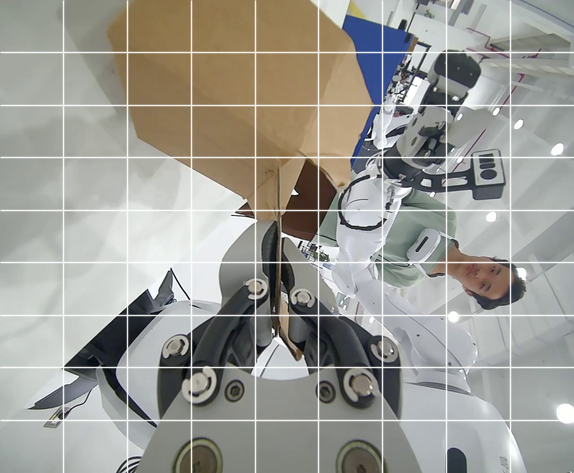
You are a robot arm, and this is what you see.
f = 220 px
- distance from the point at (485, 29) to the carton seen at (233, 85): 313.3 in
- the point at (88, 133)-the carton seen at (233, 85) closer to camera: the carton seen at (233, 85)
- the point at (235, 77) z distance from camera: 3.6 in
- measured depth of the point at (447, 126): 8.6 in
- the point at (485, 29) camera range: 165.3 in
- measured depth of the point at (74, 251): 5.5 in
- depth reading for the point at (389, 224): 16.4 in
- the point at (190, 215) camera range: 9.6 in
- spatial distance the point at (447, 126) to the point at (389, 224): 8.7 in
